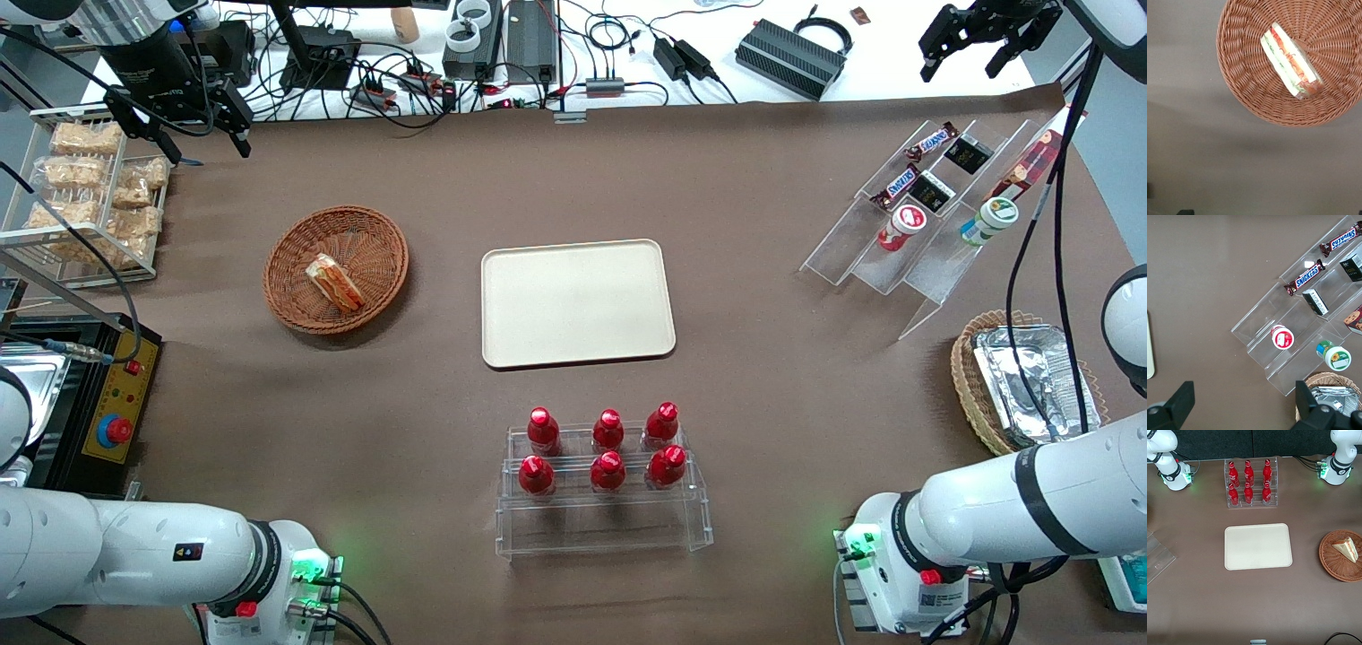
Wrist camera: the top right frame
Q: I'm trying to figure out if point (1243, 20) or the sandwich at (1288, 61) is closer to the camera. Which?
A: The sandwich at (1288, 61)
Q: I need the actual distance from the round reddish-brown woven basket at (1348, 22) to the sandwich at (1288, 61), not the on-screen one.
A: 15.0 cm
Q: Say how far point (1238, 143) is from point (1177, 160).
A: 15.1 cm
